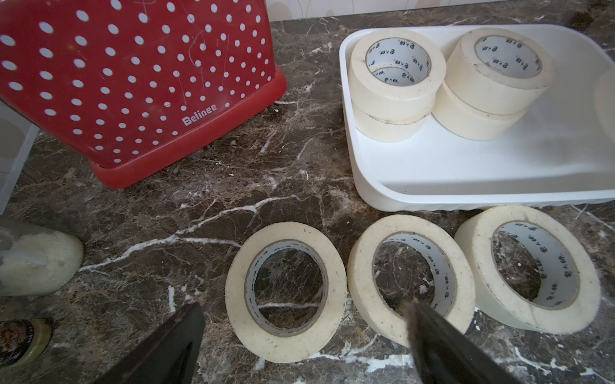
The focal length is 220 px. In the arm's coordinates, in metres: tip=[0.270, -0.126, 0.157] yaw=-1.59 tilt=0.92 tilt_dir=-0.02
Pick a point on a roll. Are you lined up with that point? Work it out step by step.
Roll: pixel (282, 346)
Spot straight below the gripper: (304, 308)
Error right in the picture ≈ -0.019 m
Error up in the picture ≈ -0.026 m
Picture right, in the arm's axes = (cos(yaw), sin(yaw)) = (cos(-1.59), sin(-1.59)) = (-0.019, -1.000)
Picture up, in the arm's axes = (-sin(yaw), cos(yaw)) = (1.000, -0.019)
Move = error right · picture right + error up · picture up = -0.019 · (-0.019, -1.000) + (-0.026) · (1.000, -0.019) = (-0.026, 0.019) m
New position = tip + move = (0.270, -0.126) + (-0.026, 0.019) = (0.244, -0.107) m
Length of the move = √((-0.026)² + 0.019²) = 0.032 m
Lined up (within 0.02 m)? 0.032 ≥ 0.02, so no
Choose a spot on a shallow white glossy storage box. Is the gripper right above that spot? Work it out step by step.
Shallow white glossy storage box: pixel (547, 163)
Spot straight below the gripper: (304, 308)
Error right in the picture ≈ 0.337 m
Error up in the picture ≈ 0.168 m
Picture right, in the arm's axes = (cos(yaw), sin(yaw)) = (cos(-1.59), sin(-1.59)) = (-0.019, -1.000)
Picture up, in the arm's axes = (-sin(yaw), cos(yaw)) = (1.000, -0.019)
Move = error right · picture right + error up · picture up = 0.337 · (-0.019, -1.000) + 0.168 · (1.000, -0.019) = (0.162, -0.340) m
New position = tip + move = (0.270, -0.126) + (0.162, -0.340) = (0.432, -0.466) m
Length of the move = √(0.162² + (-0.340)²) = 0.377 m
Lined up (within 0.02 m)? 0.377 ≥ 0.02, so no
